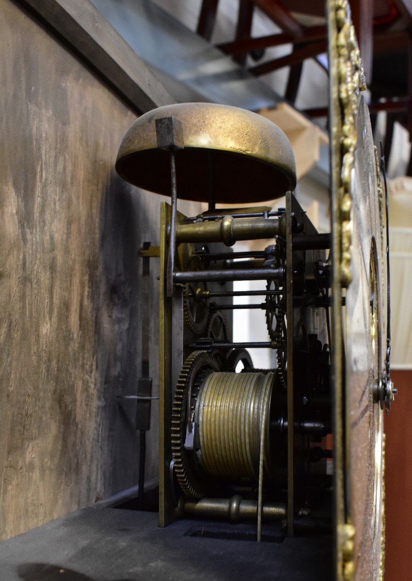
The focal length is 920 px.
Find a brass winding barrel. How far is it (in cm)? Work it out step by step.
Pixel: (234, 423)
Edges: (229, 477), (237, 373)
Apparent span = √((237 − 229)² + (477 − 373)²) = 104 px
True span ≈ 5.2 cm
Depth = focal length × true span / apparent span = 920 × 5.2 / 104 = 46.0 cm
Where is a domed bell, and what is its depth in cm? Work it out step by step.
Pixel: (211, 155)
Edges: (121, 148), (293, 162)
Apparent span = √((293 − 121)² + (162 − 148)²) = 173 px
True span ≈ 9.6 cm
Depth = focal length × true span / apparent span = 920 × 9.6 / 173 = 51.1 cm
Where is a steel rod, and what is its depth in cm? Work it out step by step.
Pixel: (172, 227)
Edges: (169, 296), (173, 150)
Apparent span = √((173 − 169)² + (296 − 150)²) = 146 px
True span ≈ 7.3 cm
Depth = focal length × true span / apparent span = 920 × 7.3 / 146 = 46.0 cm
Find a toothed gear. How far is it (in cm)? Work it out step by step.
Pixel: (179, 418)
Edges: (183, 491), (195, 351)
Apparent span = √((195 − 183)² + (491 − 351)²) = 141 px
True span ≈ 7.1 cm
Depth = focal length × true span / apparent span = 920 × 7.1 / 141 = 46.3 cm
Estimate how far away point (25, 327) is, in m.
0.446
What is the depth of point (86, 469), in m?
0.497
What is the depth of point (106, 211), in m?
0.528
